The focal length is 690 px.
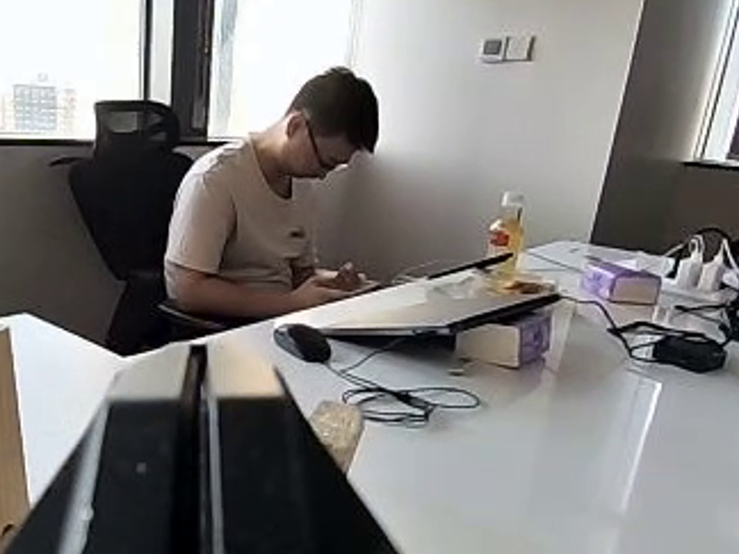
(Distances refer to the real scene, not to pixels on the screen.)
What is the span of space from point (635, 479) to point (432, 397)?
0.760 feet

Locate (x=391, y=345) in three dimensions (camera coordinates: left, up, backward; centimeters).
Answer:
(-3.0, -10.3, -106.0)

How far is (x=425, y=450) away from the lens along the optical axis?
0.741 meters

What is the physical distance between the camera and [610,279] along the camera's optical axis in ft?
4.799

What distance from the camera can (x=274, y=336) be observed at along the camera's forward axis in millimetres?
1018

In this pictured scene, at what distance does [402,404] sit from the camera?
2.771 ft

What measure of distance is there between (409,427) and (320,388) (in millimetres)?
126

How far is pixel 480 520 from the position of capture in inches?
24.58

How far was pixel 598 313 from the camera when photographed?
1.373m

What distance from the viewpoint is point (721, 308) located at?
142.3 centimetres

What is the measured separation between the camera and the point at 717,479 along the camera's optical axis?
2.567ft

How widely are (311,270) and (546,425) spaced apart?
2.998 ft

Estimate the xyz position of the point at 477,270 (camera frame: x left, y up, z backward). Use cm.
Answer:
(-20.5, 1.1, -143.8)

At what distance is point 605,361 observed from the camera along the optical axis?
111.4 centimetres

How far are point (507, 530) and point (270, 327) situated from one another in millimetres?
534

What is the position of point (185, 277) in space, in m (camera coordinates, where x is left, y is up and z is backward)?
(0.383, 0.002, -1.415)
